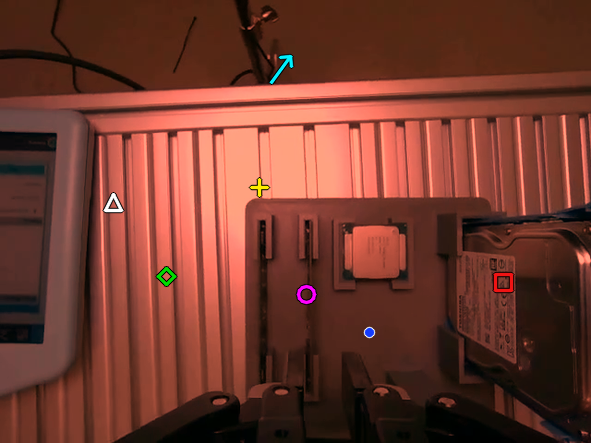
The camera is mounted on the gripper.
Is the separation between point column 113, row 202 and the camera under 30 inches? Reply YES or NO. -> YES
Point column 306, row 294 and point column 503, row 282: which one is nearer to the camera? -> It's point column 503, row 282.
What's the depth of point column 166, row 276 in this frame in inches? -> About 12.4 inches.
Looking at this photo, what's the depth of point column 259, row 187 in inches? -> That's 12.4 inches.
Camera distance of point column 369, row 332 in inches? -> Roughly 11.9 inches from the viewpoint.
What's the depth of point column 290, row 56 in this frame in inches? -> About 46.9 inches.
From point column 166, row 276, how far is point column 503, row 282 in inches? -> Just about 10.1 inches.
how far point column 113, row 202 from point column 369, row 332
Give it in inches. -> About 9.7 inches.
